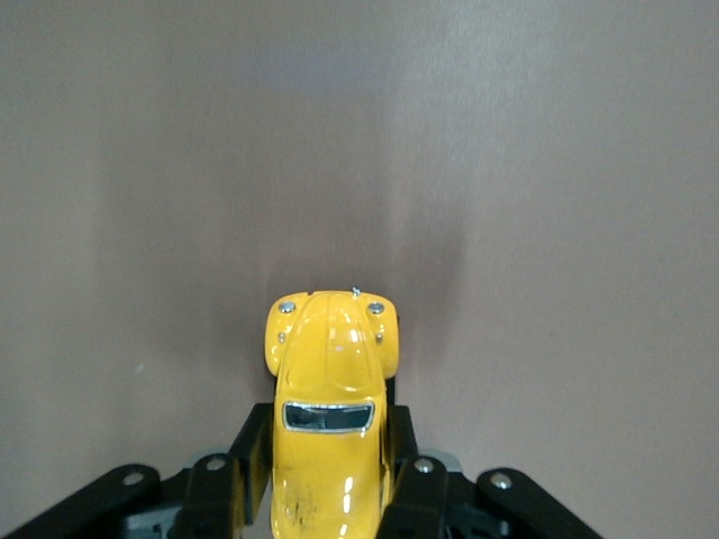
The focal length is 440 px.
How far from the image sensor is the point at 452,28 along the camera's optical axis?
15.7 centimetres

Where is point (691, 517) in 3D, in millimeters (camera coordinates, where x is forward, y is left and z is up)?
(173, -132, -98)

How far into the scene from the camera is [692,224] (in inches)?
6.42

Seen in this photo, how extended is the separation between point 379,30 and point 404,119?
0.033m

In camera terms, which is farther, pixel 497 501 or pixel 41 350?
pixel 41 350

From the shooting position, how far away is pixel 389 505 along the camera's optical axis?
9.4 centimetres

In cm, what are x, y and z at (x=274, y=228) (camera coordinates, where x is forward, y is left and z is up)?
(16.3, 3.3, 1.6)

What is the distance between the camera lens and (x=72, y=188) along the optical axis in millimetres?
162

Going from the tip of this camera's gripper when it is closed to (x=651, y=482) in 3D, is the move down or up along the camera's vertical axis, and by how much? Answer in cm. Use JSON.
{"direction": "down", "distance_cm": 2.4}

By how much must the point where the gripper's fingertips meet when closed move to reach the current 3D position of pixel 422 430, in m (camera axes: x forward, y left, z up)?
(0.006, -0.035, -0.003)

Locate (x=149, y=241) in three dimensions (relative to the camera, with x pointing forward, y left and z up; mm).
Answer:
(164, 80, 11)

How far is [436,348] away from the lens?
0.167m

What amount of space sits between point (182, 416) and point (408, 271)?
0.105m

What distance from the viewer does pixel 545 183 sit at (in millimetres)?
162

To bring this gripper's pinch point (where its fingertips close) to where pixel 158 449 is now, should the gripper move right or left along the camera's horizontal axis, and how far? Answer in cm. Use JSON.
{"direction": "left", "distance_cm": 7.0}

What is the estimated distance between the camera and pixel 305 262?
0.164 metres

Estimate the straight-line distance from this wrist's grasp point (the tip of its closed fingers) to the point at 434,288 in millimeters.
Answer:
66

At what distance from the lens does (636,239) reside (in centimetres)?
16.4

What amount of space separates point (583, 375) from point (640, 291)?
3.9cm

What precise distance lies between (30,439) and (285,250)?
126 mm

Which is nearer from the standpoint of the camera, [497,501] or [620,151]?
[497,501]

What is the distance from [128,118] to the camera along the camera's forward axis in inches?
6.29

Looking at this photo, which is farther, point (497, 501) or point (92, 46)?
point (92, 46)

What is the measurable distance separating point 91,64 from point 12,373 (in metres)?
0.122

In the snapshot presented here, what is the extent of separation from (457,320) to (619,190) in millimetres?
78
